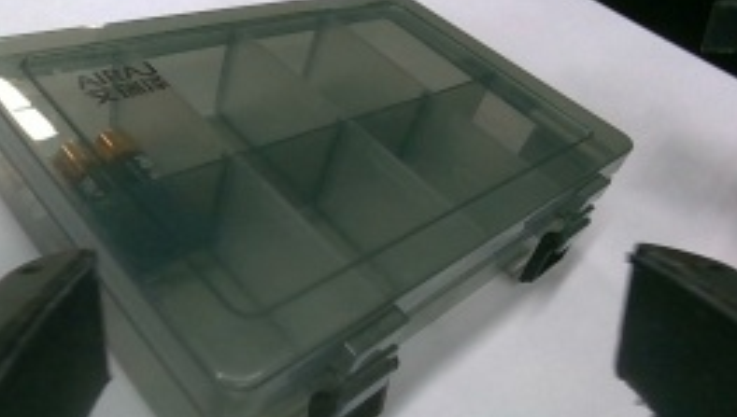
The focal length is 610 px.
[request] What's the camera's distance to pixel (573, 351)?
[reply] It's roughly 22.4 cm from the lens.
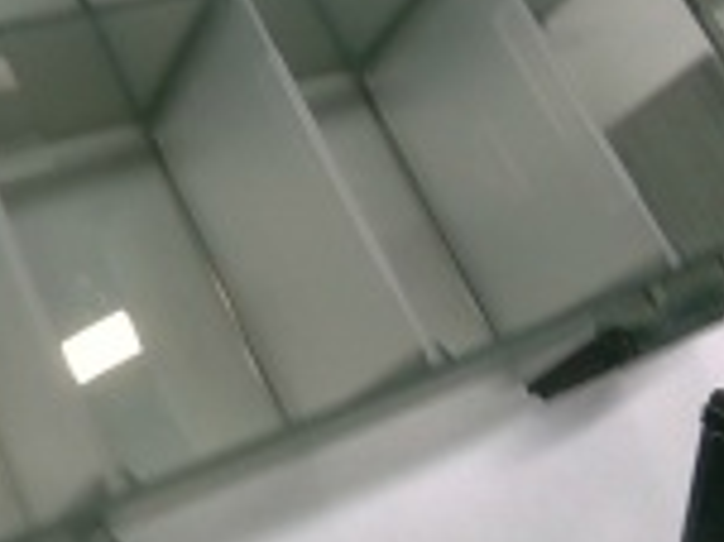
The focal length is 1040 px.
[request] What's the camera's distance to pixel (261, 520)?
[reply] It's roughly 16.7 cm from the lens.
